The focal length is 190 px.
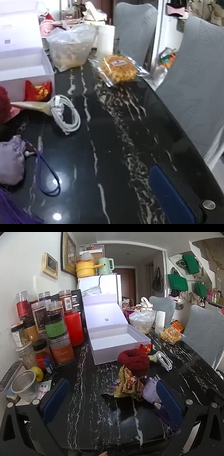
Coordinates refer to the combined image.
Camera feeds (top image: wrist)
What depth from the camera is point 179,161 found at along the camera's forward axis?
0.29 m

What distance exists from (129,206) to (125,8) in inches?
41.74

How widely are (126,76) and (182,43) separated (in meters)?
0.40

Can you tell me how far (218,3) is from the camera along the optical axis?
189.5 cm

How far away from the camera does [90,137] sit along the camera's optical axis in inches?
12.48

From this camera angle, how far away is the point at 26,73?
49.9 cm

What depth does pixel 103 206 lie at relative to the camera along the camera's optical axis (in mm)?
215

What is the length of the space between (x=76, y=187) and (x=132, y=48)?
0.73m

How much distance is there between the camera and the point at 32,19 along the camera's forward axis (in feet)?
1.91

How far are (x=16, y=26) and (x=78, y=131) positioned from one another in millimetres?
471

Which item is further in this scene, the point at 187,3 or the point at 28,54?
the point at 187,3

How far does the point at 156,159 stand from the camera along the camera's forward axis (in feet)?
0.96

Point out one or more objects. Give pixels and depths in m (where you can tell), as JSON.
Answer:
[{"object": "lilac drawstring pouch", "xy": [7, 161], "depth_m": 0.210}, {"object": "white cable", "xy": [66, 115]}, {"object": "purple tassel", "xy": [18, 214], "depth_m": 0.172}, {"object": "open white box", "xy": [10, 79]}, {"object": "food bowl", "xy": [70, 50], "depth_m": 0.507}, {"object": "red packet", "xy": [38, 90], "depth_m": 0.348}]

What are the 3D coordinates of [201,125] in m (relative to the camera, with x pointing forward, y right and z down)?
(0.554, 0.287, 0.043)

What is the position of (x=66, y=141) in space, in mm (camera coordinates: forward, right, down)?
(301, -74, 49)

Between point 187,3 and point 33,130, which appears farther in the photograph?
point 187,3

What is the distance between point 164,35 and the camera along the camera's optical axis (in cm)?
206.1

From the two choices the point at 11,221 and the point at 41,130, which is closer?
the point at 11,221
